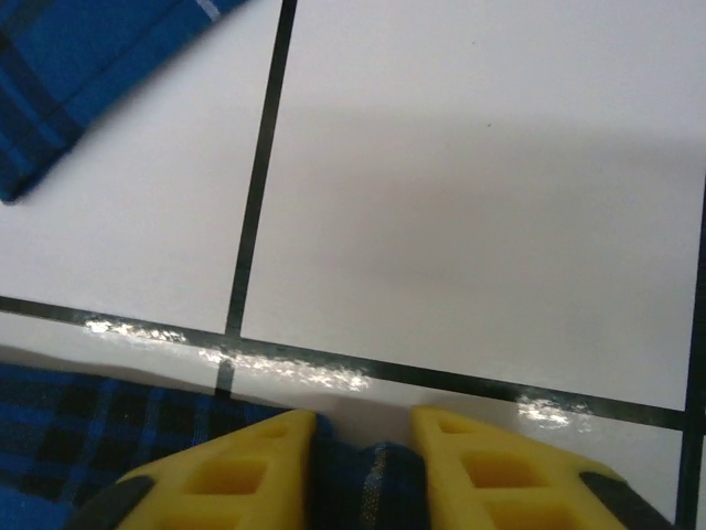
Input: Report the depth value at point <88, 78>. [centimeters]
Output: 10.6 cm
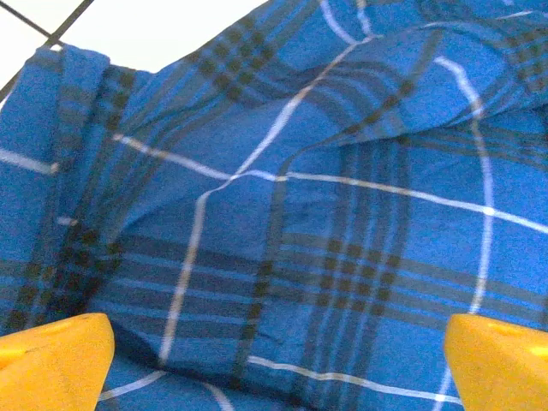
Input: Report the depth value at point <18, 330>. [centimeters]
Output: 12.7 cm
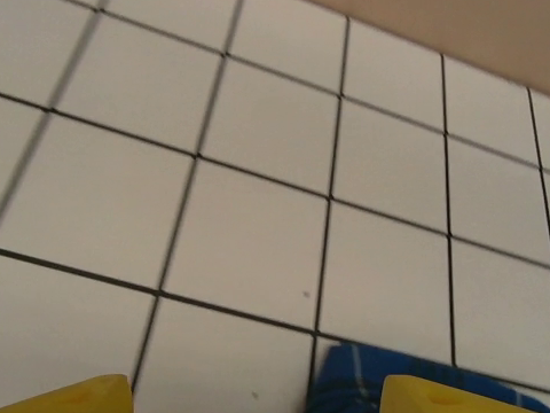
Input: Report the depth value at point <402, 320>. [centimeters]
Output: 30.5 cm
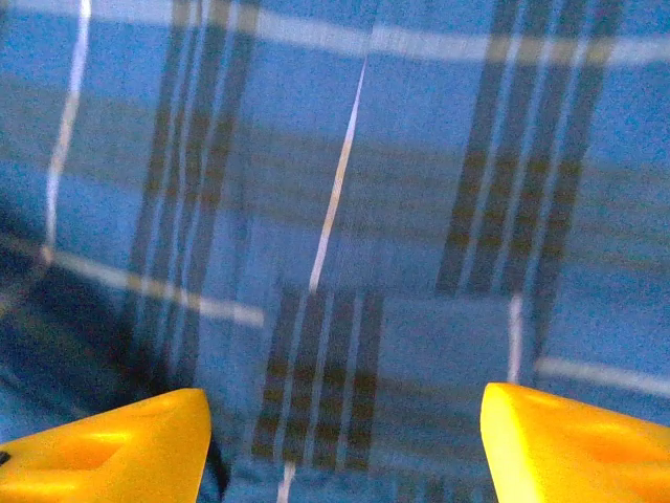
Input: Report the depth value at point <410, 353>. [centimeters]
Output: 14.6 cm
